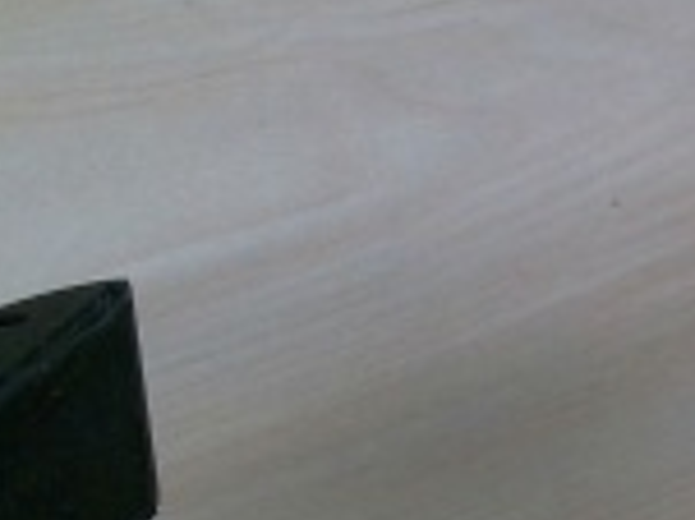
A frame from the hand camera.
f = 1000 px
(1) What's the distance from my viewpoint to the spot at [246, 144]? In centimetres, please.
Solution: Approximately 18.6 centimetres.
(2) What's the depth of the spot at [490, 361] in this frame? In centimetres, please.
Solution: 17.1 centimetres, roughly.
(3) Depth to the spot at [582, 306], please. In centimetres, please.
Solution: Estimated at 17.2 centimetres.
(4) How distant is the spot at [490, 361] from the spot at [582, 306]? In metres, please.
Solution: ~0.019 metres
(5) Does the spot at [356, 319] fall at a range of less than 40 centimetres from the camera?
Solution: yep
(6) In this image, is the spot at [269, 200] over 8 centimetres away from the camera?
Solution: yep
